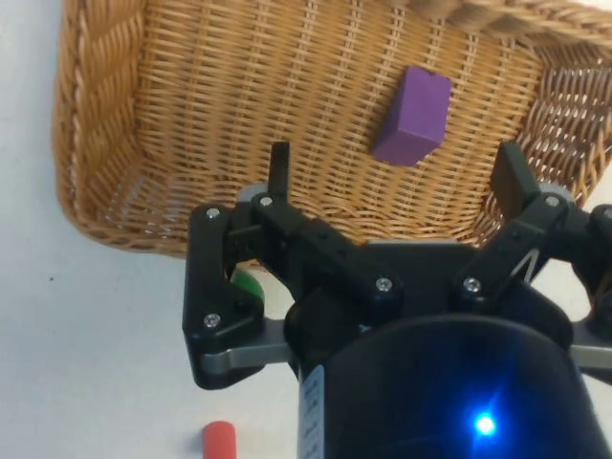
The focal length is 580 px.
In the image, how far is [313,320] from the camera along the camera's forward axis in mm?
139

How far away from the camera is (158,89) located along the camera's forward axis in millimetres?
337

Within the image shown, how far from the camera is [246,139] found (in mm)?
358

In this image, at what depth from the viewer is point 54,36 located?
12.72 inches

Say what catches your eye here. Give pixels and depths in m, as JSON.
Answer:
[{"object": "block", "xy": [413, 114], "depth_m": 0.335}]

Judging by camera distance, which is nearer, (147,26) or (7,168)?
(147,26)

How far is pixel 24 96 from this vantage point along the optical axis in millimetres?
338

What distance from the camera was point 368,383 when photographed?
11.2 cm

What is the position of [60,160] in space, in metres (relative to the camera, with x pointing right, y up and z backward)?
(-0.125, 0.040, -0.298)

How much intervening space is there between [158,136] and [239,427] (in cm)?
27.9

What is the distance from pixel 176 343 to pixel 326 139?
202 millimetres

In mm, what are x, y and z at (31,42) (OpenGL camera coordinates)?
(-153, 109, -323)

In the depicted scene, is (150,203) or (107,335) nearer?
(150,203)

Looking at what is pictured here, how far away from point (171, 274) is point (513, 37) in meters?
0.270

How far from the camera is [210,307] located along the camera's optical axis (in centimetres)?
14.7

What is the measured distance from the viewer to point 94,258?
0.402 meters

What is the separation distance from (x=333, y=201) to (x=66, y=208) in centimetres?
16.6

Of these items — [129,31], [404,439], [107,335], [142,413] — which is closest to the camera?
[404,439]
